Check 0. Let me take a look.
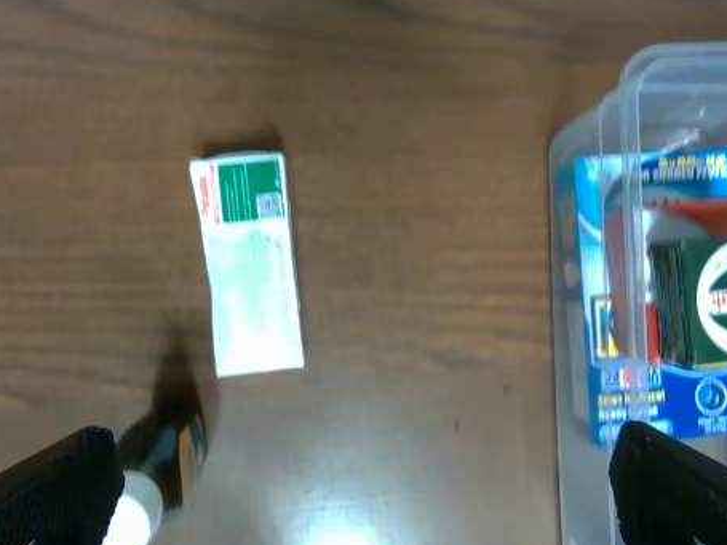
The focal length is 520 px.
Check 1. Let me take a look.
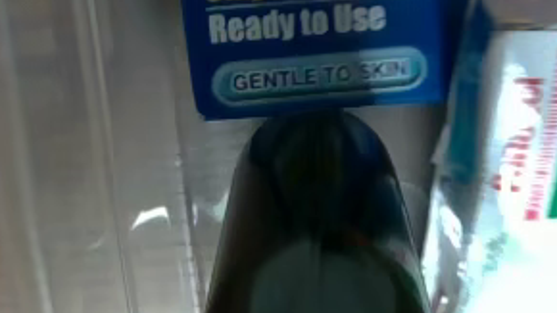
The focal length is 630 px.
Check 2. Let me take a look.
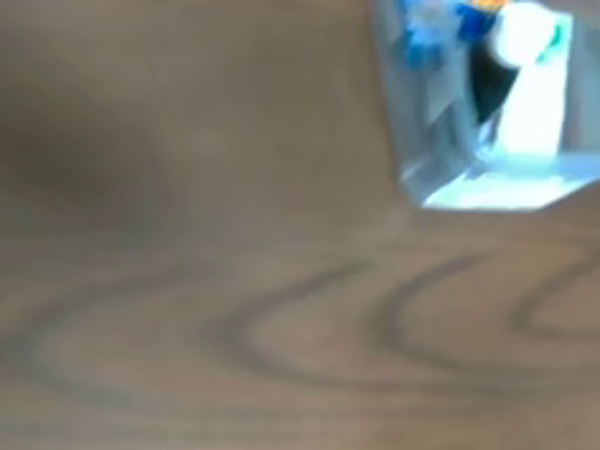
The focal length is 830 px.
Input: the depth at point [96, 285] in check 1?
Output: 17.4 cm
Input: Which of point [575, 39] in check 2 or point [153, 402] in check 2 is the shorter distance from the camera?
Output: point [153, 402] in check 2
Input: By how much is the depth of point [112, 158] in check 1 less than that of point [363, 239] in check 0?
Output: 15.8 cm
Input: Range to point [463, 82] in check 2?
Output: 45.4 cm
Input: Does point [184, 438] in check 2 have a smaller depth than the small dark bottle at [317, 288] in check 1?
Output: no
